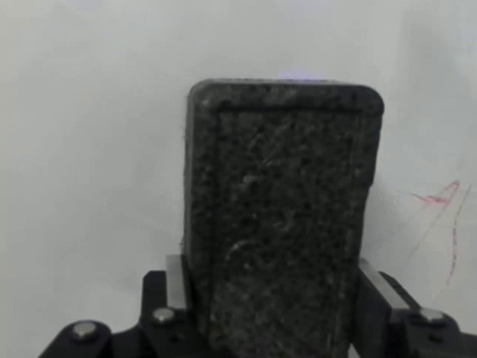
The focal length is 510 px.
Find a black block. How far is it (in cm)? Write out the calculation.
Pixel: (283, 231)
Endpoints: (184, 224), (359, 245)
Size in the image = √((359 - 184)² + (245 - 224)²) = 176 px
True size ≈ 5.0 cm
Depth = focal length · true size / size in the image = 510 · 5.0 / 176 = 14.5 cm
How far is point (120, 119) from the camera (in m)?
0.177
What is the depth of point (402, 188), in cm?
20.9
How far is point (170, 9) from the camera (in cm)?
17.3
